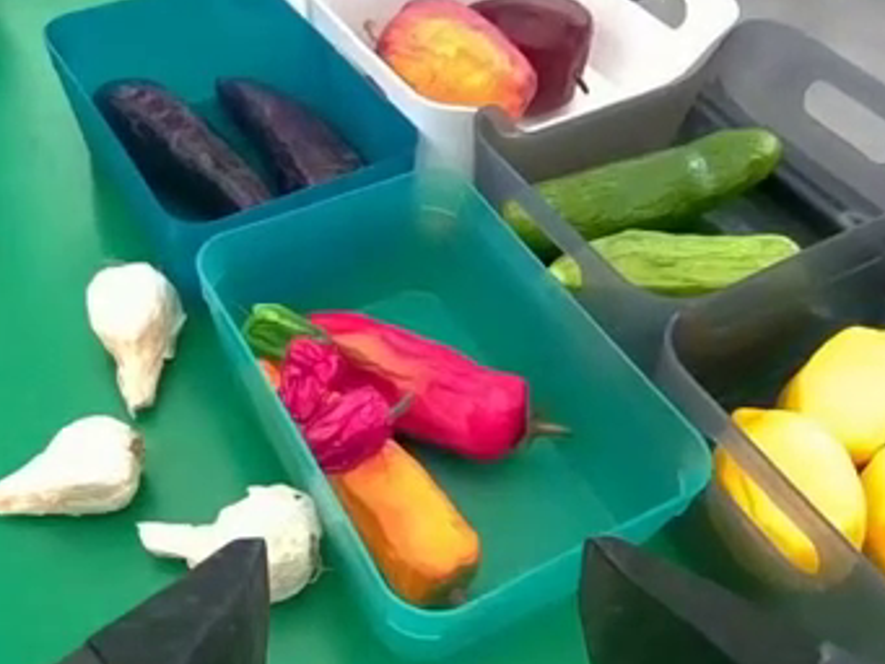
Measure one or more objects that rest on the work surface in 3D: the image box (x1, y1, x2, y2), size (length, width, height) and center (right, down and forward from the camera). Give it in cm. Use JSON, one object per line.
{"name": "white garlic bulb", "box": [86, 262, 187, 415], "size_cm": [5.2, 3.9, 3.9], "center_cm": [-14.0, 0.3, 36.4]}

